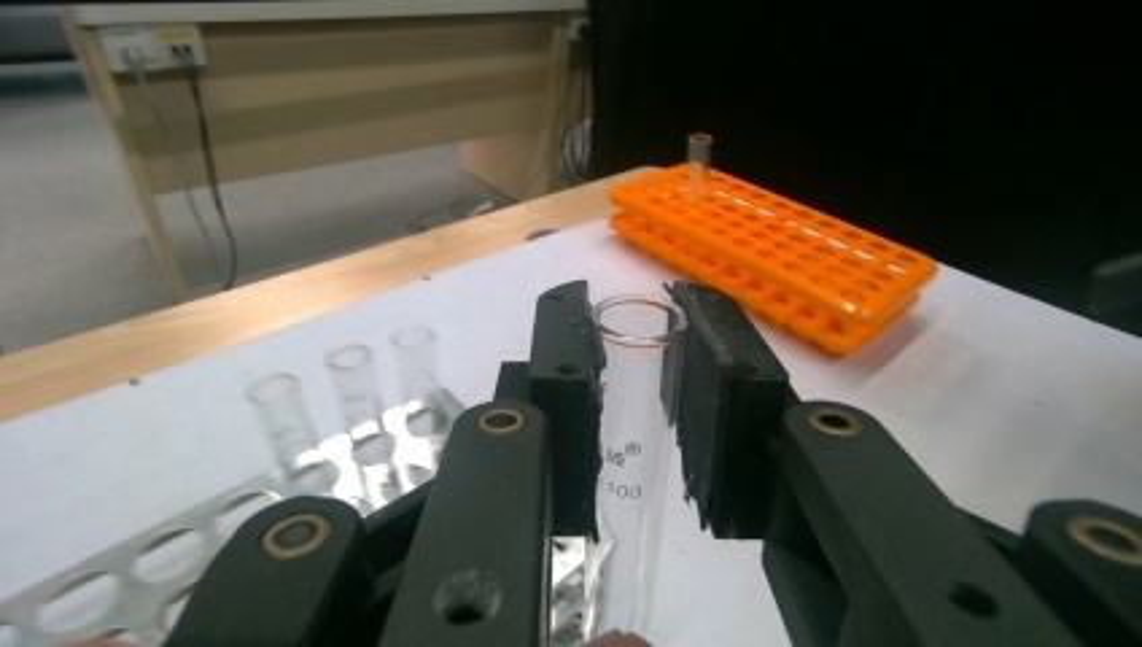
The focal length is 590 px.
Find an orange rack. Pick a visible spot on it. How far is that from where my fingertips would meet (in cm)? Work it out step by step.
Where the fingertips would meet: at (624, 356), depth ≈ 11.2 cm
Orange rack: at (814, 273), depth ≈ 41.1 cm
Forward = object depth − fingertip depth = 41.1 − 11.2 = 29.9 cm
Right of the fingertips ≈ 16.3 cm
Down from the fingertips ≈ -4.1 cm
Straight-line distance = √(forward² + right² + down²) = √(29.9² + 16.3² + (-4.1)²) = 34.3 cm
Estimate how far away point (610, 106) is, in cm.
148.9
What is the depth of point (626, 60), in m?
1.429
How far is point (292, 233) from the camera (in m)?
1.904
